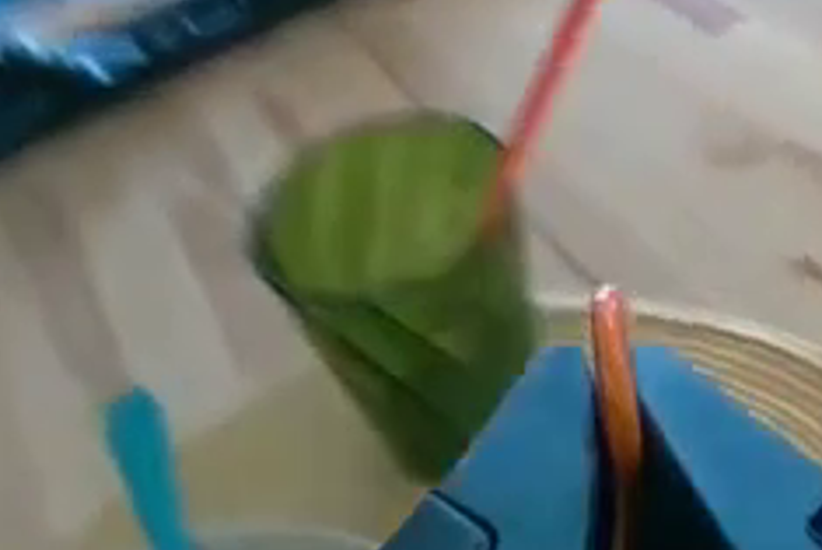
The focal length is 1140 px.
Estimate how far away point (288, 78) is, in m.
0.650
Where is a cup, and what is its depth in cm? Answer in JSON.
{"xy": [435, 275], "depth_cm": 33.2}
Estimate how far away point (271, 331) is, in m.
0.500
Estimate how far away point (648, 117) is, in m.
0.550
